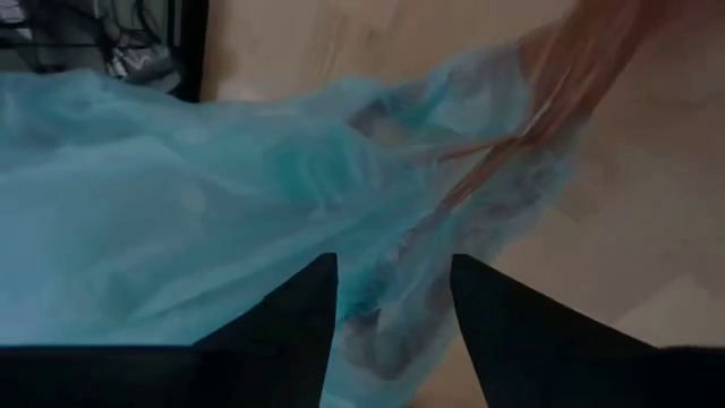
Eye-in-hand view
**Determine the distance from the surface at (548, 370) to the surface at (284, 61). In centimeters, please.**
22.2 cm.

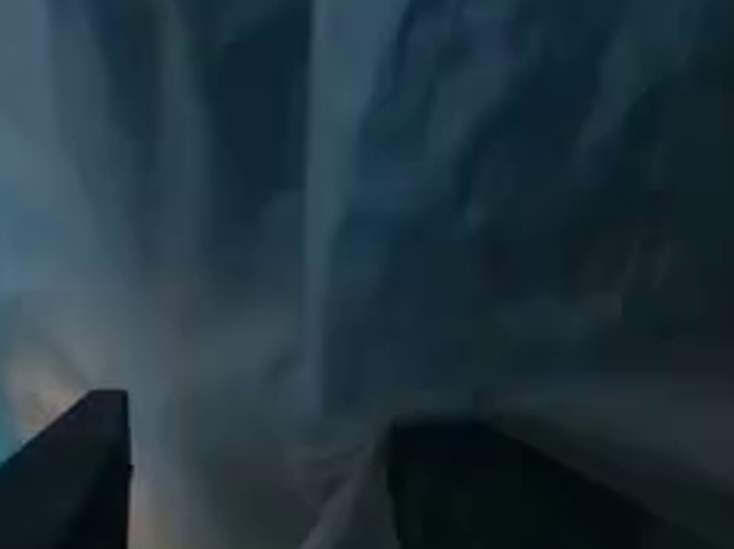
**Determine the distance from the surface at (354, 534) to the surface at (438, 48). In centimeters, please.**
5.0 cm.

